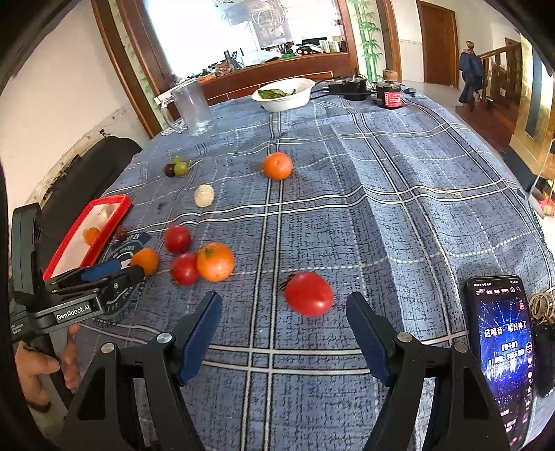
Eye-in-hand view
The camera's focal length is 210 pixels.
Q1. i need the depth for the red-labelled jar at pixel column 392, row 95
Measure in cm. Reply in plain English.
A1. 33.6 cm or so.

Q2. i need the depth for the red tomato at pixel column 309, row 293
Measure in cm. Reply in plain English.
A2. 13.6 cm or so.

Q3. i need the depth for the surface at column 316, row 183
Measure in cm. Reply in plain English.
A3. 23.9 cm or so.

